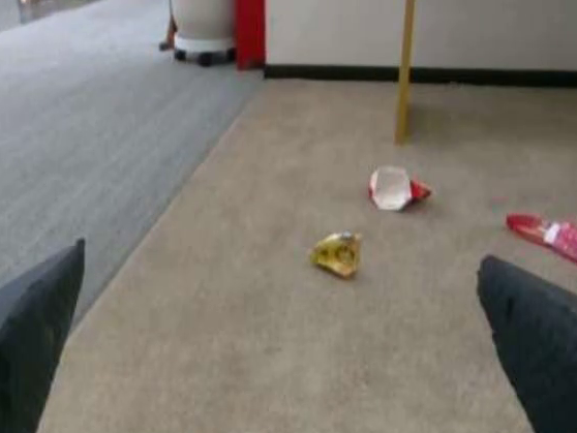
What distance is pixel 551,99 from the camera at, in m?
About 1.863 m

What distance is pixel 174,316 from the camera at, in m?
About 0.888 m

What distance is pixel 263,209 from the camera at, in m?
About 1.219 m

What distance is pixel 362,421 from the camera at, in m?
About 0.695 m

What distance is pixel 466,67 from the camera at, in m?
About 2.078 m

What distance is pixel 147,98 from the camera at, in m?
About 2.022 m

